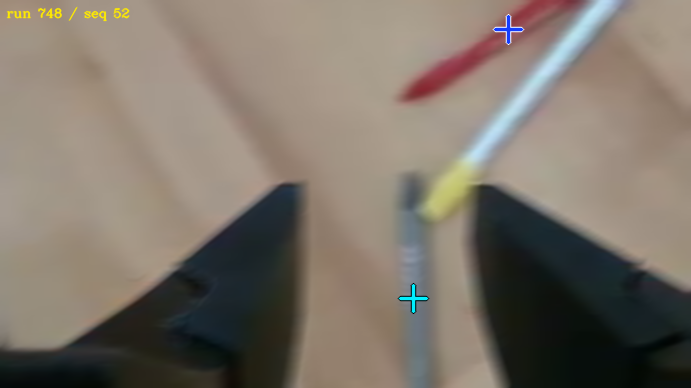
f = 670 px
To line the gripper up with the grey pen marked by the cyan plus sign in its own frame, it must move 10.5 cm down.
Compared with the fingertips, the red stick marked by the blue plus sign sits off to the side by 5.4 cm to the right.
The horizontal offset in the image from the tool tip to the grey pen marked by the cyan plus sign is 2.1 cm to the right.
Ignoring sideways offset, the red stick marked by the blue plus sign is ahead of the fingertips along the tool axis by 14.0 cm.
